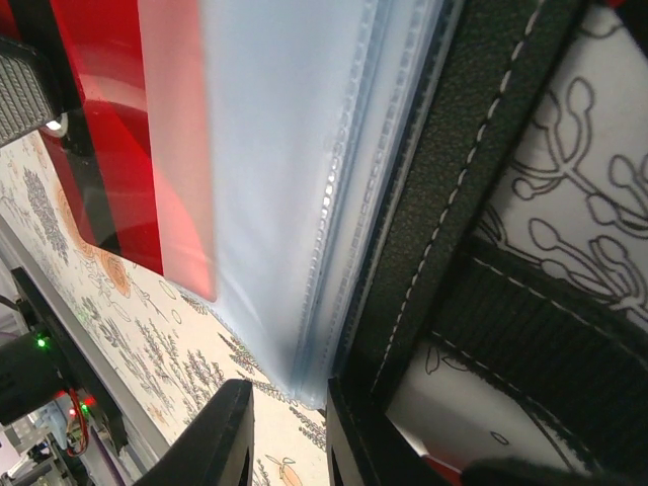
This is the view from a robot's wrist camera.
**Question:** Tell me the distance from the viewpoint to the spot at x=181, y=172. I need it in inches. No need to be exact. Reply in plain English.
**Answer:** The z-distance from the camera to the spot at x=181, y=172 is 4 inches.

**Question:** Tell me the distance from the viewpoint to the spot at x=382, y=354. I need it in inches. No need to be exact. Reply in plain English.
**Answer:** The z-distance from the camera to the spot at x=382, y=354 is 3 inches.

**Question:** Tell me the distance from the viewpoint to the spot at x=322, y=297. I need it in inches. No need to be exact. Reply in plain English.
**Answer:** The z-distance from the camera to the spot at x=322, y=297 is 3 inches.

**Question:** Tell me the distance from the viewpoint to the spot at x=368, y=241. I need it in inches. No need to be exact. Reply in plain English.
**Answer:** The z-distance from the camera to the spot at x=368, y=241 is 3 inches.

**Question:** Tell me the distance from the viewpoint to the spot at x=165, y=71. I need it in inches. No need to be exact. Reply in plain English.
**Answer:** The z-distance from the camera to the spot at x=165, y=71 is 3 inches.

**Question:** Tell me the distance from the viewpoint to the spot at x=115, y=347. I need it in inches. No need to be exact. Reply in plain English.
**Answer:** The z-distance from the camera to the spot at x=115, y=347 is 10 inches.

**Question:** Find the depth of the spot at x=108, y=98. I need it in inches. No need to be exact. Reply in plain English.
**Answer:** In camera coordinates, the spot at x=108, y=98 has a depth of 4 inches.

